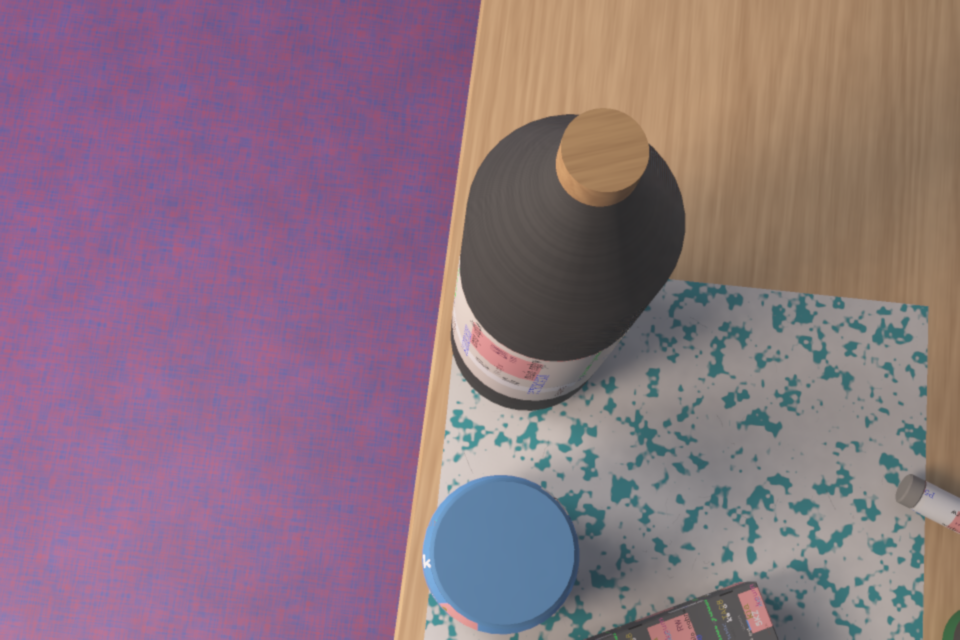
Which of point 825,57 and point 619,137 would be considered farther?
point 825,57

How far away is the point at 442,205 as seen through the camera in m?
1.389

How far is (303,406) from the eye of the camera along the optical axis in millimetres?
1334

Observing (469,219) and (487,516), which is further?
(487,516)

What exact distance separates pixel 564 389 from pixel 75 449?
2.655 feet

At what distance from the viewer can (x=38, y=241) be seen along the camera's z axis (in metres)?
1.358

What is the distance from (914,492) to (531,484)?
237 millimetres

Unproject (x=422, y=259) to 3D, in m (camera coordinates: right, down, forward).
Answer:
(-0.063, -0.066, 1.375)

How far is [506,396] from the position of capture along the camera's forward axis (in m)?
0.682

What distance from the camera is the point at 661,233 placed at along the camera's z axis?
18.83 inches

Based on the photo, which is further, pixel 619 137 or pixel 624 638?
pixel 624 638

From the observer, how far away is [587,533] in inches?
27.77

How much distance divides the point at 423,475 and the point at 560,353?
0.616 feet

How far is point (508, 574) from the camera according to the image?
0.596 m

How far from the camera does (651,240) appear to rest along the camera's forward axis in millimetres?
473

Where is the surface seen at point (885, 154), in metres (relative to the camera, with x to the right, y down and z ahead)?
(0.246, -0.100, 0.763)

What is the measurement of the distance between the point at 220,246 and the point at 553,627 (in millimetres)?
787
